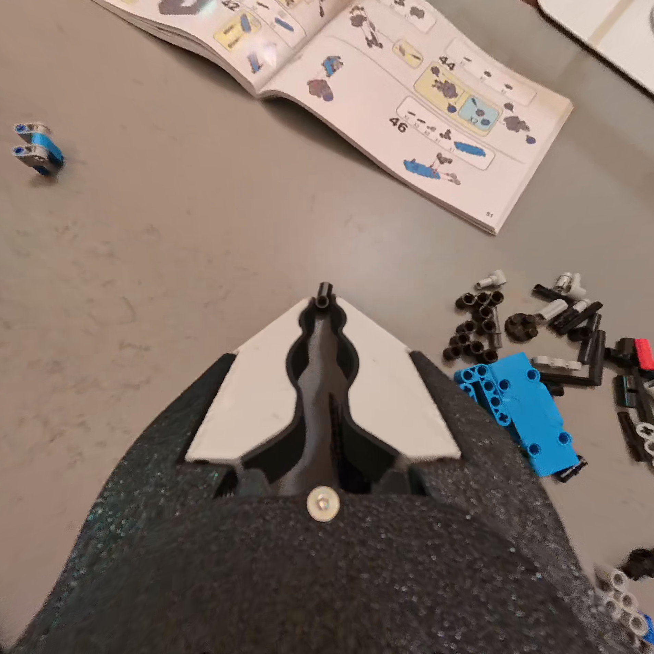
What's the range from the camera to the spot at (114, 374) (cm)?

14.4 cm.

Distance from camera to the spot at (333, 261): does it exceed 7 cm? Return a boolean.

True

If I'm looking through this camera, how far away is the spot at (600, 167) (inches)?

7.3 in.

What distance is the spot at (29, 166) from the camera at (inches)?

6.3 in.

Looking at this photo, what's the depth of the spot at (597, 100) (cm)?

20.0 cm.

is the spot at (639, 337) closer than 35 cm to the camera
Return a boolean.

True

